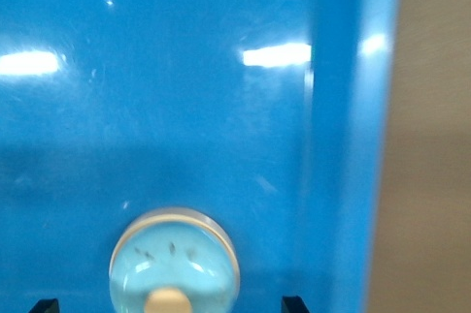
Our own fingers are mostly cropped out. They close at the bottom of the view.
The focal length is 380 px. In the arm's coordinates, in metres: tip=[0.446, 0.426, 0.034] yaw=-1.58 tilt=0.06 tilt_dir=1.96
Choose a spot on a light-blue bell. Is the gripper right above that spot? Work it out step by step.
Light-blue bell: pixel (175, 277)
Going straight down, the gripper lands at: (170, 304)
Gap right in the image ≈ 0.002 m
Gap up in the image ≈ 0.012 m
Image right, in the arm's axes = (cos(yaw), sin(yaw)) = (cos(-1.58), sin(-1.58)) = (-0.009, -1.000)
Image up, in the arm's axes = (-sin(yaw), cos(yaw)) = (1.000, -0.009)
Move = gap right * image right + gap up * image up = 0.002 * (-0.009, -1.000) + 0.012 * (1.000, -0.009) = (0.012, -0.002) m
Target = tip + move = (0.446, 0.426) + (0.012, -0.002) = (0.458, 0.424) m
Distance to move = sqrt(0.012^2 + (-0.002)^2) = 0.012 m
Lined up (within 0.02 m)? 0.012 < 0.02, so yes
